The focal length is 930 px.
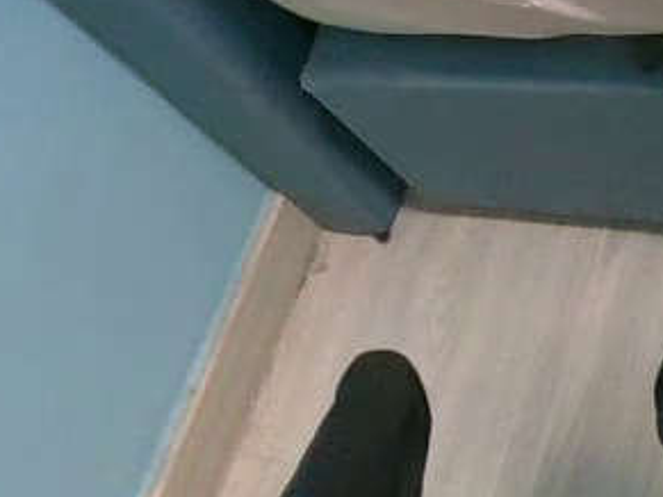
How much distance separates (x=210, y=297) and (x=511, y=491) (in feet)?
0.986

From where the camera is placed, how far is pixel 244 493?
32.58 inches

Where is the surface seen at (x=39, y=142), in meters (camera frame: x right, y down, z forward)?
(-0.195, -0.072, 0.668)

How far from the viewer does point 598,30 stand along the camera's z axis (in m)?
0.463

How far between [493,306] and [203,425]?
0.873 feet

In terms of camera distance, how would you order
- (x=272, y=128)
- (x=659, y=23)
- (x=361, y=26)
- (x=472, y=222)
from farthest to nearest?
1. (x=472, y=222)
2. (x=272, y=128)
3. (x=361, y=26)
4. (x=659, y=23)

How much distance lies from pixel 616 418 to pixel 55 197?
1.430 feet

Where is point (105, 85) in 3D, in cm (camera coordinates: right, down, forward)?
(-16.0, -11.8, 70.5)

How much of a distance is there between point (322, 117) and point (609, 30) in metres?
0.284

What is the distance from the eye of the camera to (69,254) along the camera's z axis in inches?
27.34

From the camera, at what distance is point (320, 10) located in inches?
22.54

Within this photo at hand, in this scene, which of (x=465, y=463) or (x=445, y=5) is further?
(x=465, y=463)

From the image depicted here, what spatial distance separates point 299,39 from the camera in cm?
65.6

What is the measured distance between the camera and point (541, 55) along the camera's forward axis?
0.520m

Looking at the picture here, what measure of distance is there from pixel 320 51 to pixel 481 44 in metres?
0.130

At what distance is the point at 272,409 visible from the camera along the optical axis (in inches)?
33.81

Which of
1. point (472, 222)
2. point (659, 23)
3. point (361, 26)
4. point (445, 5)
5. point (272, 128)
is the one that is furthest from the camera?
point (472, 222)

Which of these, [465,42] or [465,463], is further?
[465,463]

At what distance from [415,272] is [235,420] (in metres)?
0.208

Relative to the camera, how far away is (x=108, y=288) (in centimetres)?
72.5

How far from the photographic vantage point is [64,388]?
70.4 cm

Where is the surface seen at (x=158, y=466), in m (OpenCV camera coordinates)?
(-0.139, 0.178, 0.779)
